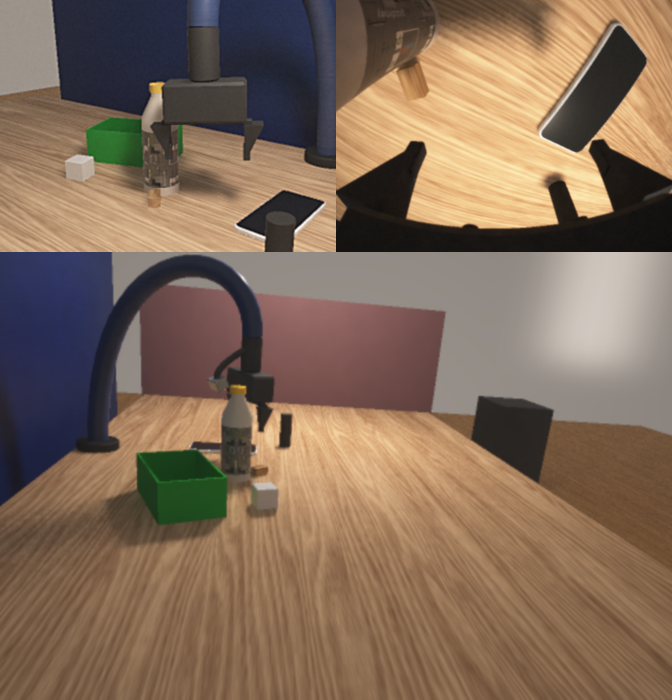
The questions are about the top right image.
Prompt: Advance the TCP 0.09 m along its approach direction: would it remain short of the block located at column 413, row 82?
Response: no

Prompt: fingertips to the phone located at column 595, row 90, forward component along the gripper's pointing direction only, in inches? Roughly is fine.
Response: 3

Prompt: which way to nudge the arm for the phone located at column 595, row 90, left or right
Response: right

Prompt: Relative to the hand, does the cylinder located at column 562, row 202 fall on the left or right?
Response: right

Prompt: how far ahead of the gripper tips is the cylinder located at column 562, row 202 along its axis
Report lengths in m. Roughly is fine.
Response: 0.05

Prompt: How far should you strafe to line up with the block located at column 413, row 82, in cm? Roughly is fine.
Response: left 9

